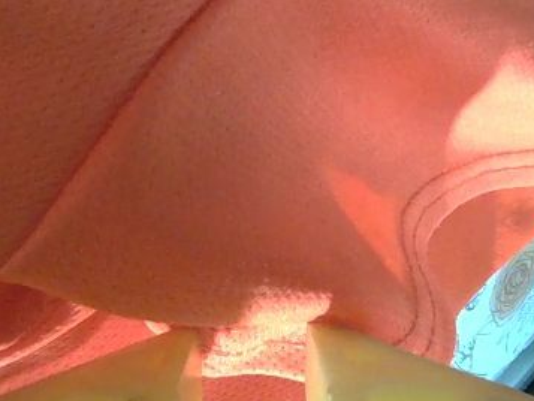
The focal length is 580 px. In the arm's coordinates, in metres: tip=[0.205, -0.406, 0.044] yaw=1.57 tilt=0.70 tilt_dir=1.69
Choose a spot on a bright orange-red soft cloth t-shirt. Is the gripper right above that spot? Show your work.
Bright orange-red soft cloth t-shirt: pixel (243, 63)
Going straight down, the gripper lands at: (244, 348)
Gap right in the picture ≈ 0.009 m
Gap up in the picture ≈ 0.044 m
Picture right, in the arm's axes = (cos(yaw), sin(yaw)) = (cos(1.57), sin(1.57)) = (0.001, 1.000)
Picture up, in the arm's axes = (-sin(yaw), cos(yaw)) = (-1.000, 0.001)
Move = gap right * picture right + gap up * picture up = 0.009 * (0.001, 1.000) + 0.044 * (-1.000, 0.001) = (-0.044, 0.009) m
Goal = tip + move = (0.205, -0.406) + (-0.044, 0.009) = (0.161, -0.397) m
Length of the move = sqrt((-0.044)^2 + 0.009^2) = 0.045 m
Lined up (within 0.02 m)? 0.045 >= 0.02, so no
